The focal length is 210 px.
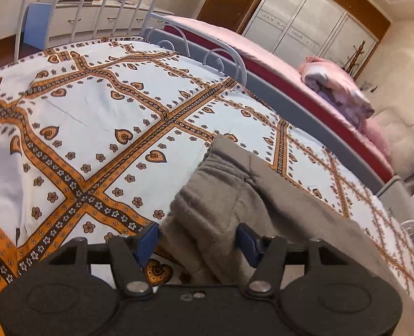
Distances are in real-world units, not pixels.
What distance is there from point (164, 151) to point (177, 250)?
0.149 m

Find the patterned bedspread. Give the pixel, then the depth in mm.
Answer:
(101, 119), 244 mm

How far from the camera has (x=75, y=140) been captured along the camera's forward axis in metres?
0.203

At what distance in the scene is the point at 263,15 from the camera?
2813 mm

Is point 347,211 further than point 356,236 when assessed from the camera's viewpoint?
Yes

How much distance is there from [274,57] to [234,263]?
174.7 centimetres

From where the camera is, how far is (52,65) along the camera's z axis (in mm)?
262

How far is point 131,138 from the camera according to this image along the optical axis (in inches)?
9.90

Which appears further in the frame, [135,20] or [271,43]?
[271,43]

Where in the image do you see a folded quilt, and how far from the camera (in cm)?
(338, 90), 106.0 cm

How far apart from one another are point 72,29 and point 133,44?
1252mm

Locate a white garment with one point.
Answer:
[1,179]

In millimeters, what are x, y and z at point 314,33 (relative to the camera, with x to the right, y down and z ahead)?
(1856, -2342, 2662)

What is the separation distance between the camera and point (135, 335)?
37mm

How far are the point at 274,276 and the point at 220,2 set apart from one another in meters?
4.411

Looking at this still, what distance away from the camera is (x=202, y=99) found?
41.7 centimetres

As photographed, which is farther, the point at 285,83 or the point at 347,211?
the point at 285,83

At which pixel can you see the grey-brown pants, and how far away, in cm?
(232, 200), 16.2 cm

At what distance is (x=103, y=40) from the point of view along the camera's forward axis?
0.448 metres

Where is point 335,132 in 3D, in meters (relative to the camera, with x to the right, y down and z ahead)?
(0.761, -0.217, 1.056)

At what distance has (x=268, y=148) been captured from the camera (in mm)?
382
